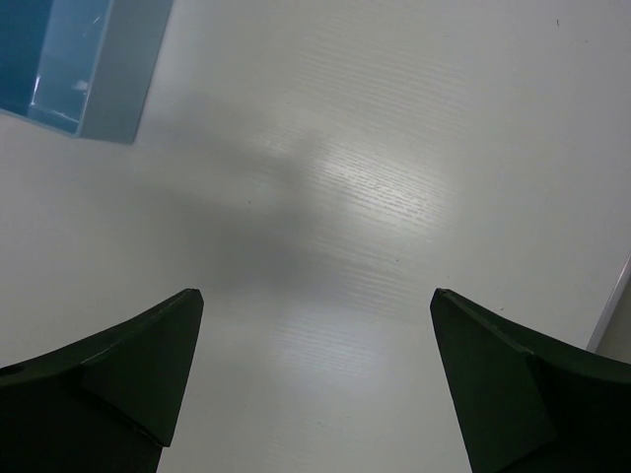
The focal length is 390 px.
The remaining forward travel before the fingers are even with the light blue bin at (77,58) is 0.176 metres.
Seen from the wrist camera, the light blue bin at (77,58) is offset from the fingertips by 0.156 metres to the left.
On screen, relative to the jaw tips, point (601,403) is lower.
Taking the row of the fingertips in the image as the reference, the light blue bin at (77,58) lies above it.
